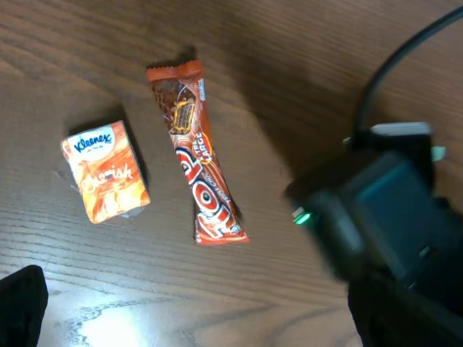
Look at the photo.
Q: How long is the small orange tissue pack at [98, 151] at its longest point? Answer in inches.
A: 2.9 in.
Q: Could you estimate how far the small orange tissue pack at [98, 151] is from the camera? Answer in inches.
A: 10.1 in.
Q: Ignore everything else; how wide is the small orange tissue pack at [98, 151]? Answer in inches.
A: 2.0 in.
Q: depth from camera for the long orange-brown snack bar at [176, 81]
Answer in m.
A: 0.278 m.
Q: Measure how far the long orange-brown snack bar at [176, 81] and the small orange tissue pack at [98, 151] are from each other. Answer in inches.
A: 3.6 in.
